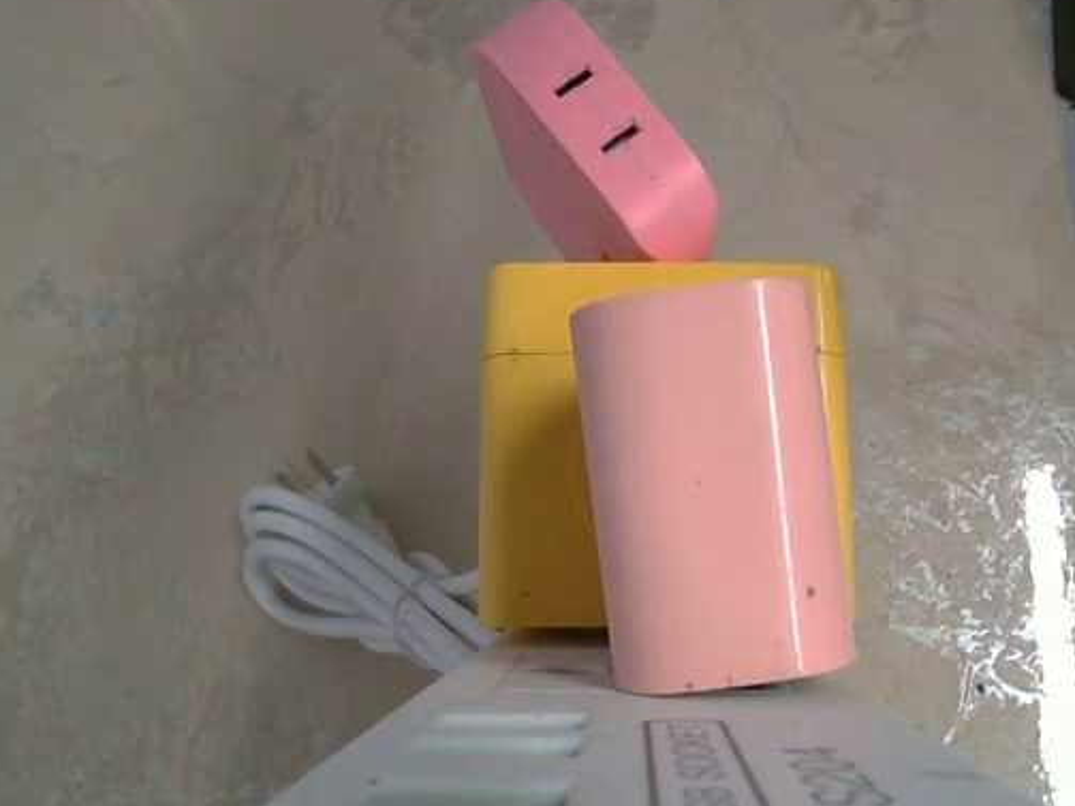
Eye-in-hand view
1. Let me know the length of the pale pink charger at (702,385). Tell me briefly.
Probably 41 millimeters.
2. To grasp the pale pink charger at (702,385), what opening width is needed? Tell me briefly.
It measures about 25 millimeters.
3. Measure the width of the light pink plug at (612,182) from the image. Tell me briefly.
Around 48 millimeters, I'd say.
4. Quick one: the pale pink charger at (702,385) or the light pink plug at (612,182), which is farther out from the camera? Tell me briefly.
The light pink plug is farther.
